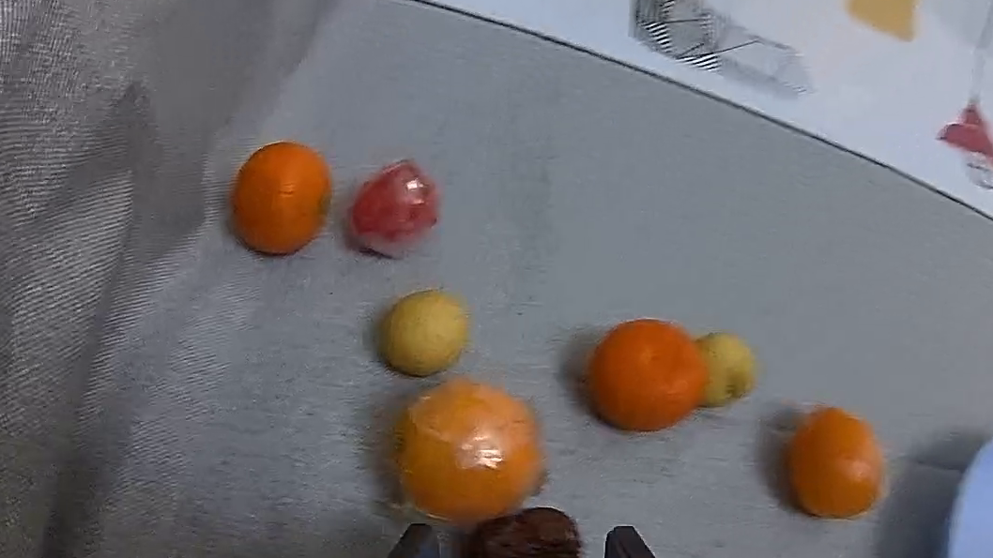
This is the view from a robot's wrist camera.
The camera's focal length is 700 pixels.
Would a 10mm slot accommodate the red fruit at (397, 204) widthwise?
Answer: Nope
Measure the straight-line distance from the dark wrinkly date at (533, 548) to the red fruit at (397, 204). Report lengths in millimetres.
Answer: 120
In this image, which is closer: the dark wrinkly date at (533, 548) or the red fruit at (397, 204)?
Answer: dark wrinkly date
